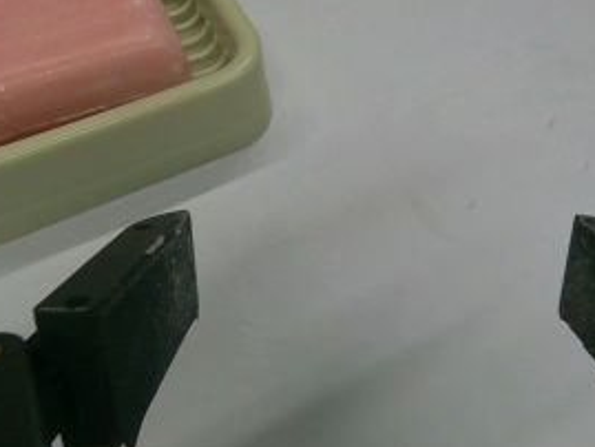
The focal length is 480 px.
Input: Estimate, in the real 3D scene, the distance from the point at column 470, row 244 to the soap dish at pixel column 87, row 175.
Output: 12.7 cm.
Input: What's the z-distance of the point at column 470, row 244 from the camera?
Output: 16.0 cm.
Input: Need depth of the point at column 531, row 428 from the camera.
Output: 13.4 cm.
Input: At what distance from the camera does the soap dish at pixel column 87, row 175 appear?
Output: 15.5 cm.
